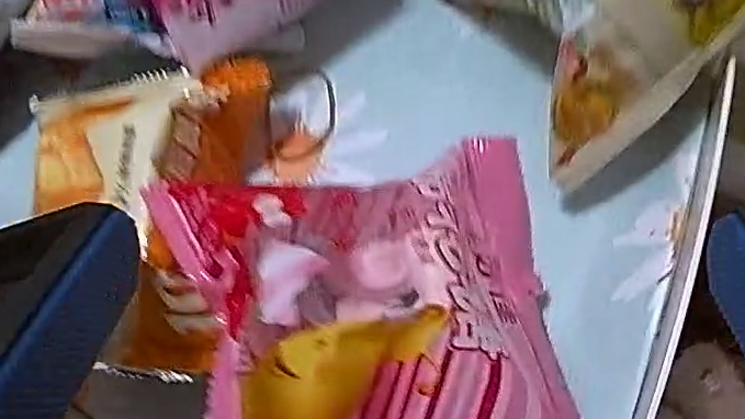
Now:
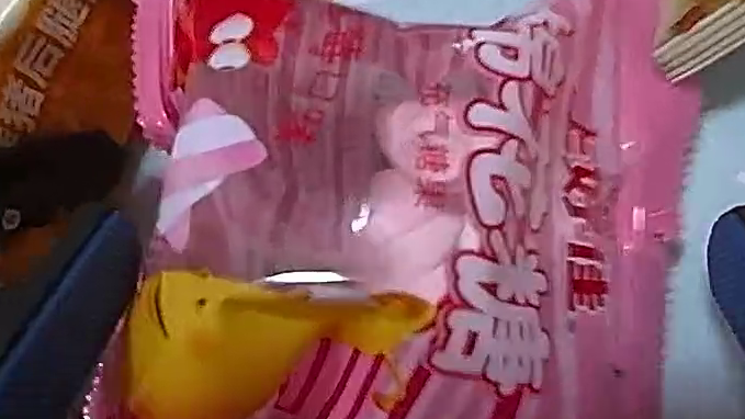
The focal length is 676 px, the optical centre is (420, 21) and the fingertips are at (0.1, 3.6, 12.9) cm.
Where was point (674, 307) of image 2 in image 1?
[550, 330]
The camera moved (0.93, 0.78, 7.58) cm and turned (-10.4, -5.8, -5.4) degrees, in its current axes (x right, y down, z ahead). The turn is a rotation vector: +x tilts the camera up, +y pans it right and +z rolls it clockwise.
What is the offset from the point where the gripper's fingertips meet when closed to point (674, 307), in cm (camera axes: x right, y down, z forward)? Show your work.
In image 1: (550, 330)
Lens distortion: too large to triangulate
Estimated depth: about 11.3 cm
Right of the camera: about 4.8 cm
Down from the camera: about 5.4 cm
Offset = (right, down, depth) - fingertips = (4.8, 5.4, 11.3) - (0.1, 3.6, 12.9) = (4.7, 1.8, -1.6) cm
Would the fingertips close on that exact spot? maybe
